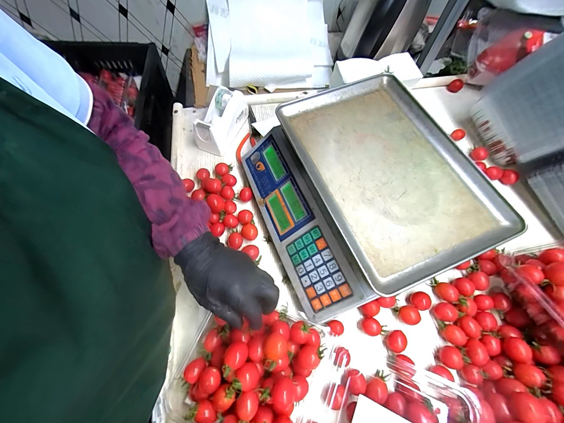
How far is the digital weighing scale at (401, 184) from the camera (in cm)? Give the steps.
Edge pixels: (306, 320), (525, 221)
Real size ≈ 39.1 cm
Size in the image = √((525 − 306)² + (320 − 221)²) = 240 px
Focal length ≈ 240 px
Distance = focal length × real size / size in the image = 240 × 39.1 / 240 = 39.1 cm
